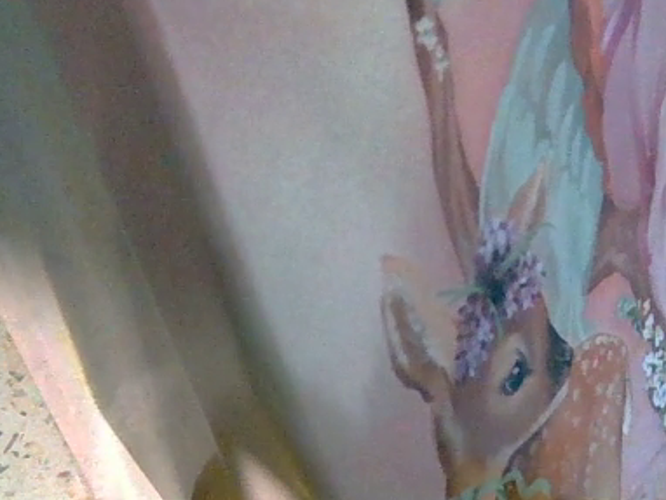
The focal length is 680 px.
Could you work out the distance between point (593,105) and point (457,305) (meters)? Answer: 0.032 m.
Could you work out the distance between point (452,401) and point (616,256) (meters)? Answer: 0.035 m.
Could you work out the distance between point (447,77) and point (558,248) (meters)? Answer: 0.026 m.
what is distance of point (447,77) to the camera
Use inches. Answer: 2.4 in.
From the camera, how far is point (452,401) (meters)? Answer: 0.066 m.
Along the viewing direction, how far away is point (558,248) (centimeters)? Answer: 7.6 cm.
